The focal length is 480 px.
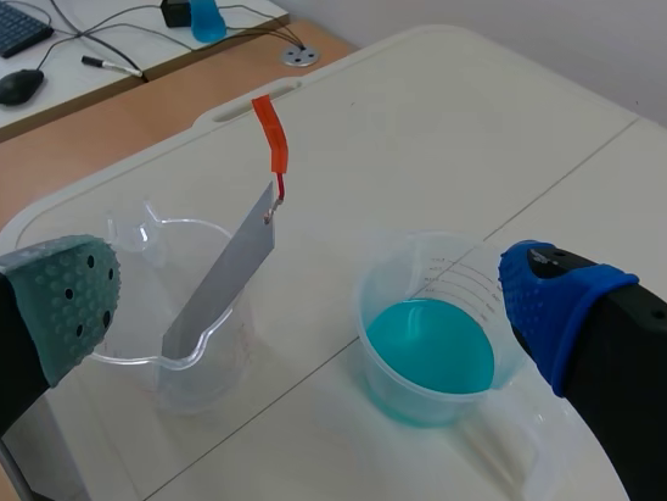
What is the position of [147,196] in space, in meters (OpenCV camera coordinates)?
(-0.154, -0.045, 0.401)

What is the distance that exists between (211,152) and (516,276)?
1.215 feet

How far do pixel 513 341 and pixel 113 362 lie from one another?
0.20 m

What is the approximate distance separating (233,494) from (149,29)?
3.181 ft

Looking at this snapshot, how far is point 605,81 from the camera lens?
0.60 m

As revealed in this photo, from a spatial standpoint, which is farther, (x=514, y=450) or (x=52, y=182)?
(x=52, y=182)

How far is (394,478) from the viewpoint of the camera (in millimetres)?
267

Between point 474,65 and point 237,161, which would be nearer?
point 237,161

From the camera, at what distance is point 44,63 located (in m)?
0.91

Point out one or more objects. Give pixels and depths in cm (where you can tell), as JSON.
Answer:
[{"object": "blue solution", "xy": [430, 346], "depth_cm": 29.5}, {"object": "metal plate", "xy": [218, 279], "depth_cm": 25.1}, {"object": "clear beaker", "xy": [190, 377]}]

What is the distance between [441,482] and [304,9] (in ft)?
3.22

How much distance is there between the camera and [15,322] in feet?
0.28

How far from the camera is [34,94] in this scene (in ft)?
2.78

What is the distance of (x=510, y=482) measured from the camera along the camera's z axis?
26.2 cm

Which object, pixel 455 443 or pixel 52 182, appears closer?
pixel 455 443

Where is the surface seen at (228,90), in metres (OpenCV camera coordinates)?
(-0.189, -0.288, 0.863)

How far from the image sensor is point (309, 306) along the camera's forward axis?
336 millimetres

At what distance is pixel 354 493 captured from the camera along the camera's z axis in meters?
0.26
